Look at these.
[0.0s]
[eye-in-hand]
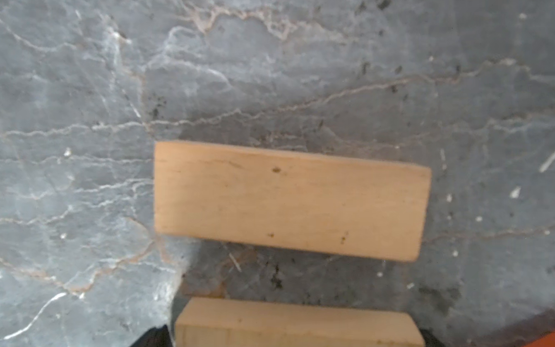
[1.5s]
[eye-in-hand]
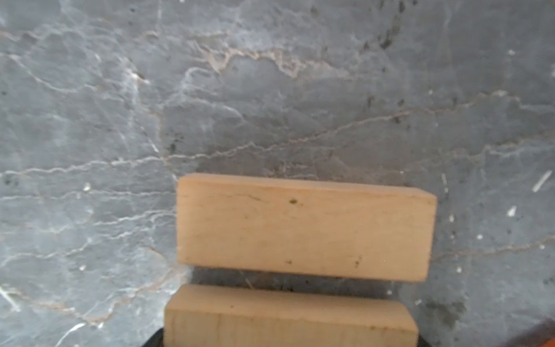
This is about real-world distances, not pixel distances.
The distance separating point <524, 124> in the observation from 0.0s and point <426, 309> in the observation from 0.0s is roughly 0.062 m.
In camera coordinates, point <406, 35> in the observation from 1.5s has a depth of 0.086 m.
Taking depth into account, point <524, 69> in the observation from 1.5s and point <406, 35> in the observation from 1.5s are 0.038 m apart.
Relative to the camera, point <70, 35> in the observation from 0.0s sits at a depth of 0.091 m.
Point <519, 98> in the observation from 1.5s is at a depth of 0.085 m.
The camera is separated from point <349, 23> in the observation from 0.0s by 0.082 m.
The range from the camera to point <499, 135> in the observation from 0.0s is 0.081 m.
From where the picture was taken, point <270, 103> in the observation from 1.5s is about 0.091 m away.
